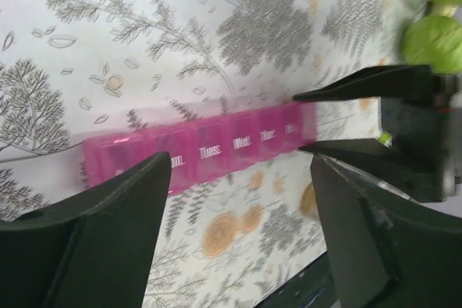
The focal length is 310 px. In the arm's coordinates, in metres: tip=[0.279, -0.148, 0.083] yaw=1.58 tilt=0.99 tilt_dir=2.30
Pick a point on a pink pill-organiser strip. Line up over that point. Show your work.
Pink pill-organiser strip: pixel (208, 148)
Spot straight below the gripper: (176, 137)
Error right in the image ≈ 0.022 m
Error up in the image ≈ -0.012 m
Image right, in the arm's axes = (cos(yaw), sin(yaw)) = (cos(1.58), sin(1.58)) = (-0.009, 1.000)
Image up, in the arm's axes = (-sin(yaw), cos(yaw)) = (-1.000, -0.009)
Move = error right · image right + error up · image up = 0.022 · (-0.009, 1.000) + (-0.012) · (-1.000, -0.009) = (0.012, 0.022) m
Target = tip + move = (0.279, -0.148) + (0.012, 0.022) = (0.291, -0.126) m
Length of the move = √(0.012² + 0.022²) = 0.025 m
Lined up to begin with (within 0.02 m)? 0.025 ≥ 0.02, so no
